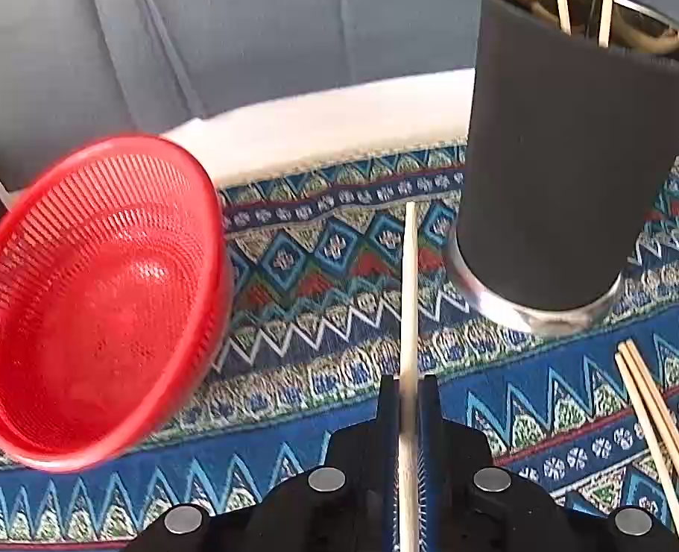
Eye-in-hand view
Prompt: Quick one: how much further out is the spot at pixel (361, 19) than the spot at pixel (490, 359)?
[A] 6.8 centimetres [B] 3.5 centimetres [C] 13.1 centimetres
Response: C

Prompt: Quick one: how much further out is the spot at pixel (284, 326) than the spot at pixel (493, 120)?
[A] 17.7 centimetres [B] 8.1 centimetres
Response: B

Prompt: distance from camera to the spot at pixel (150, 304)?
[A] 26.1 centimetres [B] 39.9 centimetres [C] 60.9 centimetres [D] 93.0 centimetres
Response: A

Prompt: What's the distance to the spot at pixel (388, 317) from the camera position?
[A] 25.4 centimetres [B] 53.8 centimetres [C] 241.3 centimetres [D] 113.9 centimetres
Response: A

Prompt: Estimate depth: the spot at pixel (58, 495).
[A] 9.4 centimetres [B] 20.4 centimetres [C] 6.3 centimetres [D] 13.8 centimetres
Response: B

